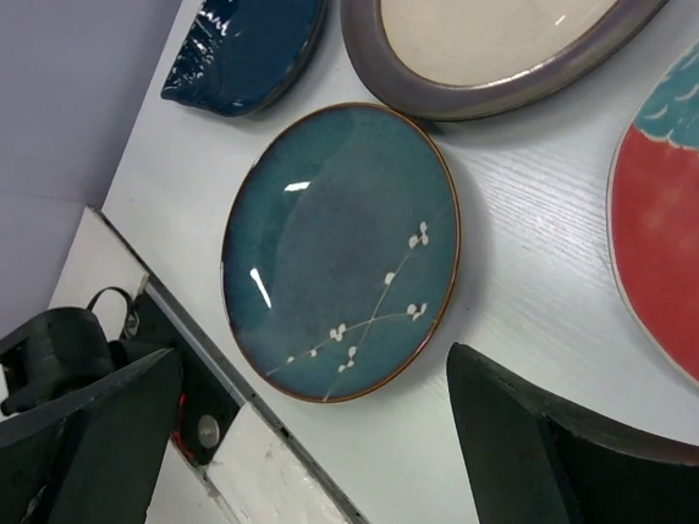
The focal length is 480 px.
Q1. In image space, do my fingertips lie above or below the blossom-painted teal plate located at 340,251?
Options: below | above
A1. below

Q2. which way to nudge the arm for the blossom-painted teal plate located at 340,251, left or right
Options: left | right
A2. right

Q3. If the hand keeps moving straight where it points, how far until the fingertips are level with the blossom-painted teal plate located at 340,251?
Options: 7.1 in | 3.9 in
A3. 7.1 in

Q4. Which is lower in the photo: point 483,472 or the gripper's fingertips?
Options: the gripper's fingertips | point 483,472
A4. point 483,472

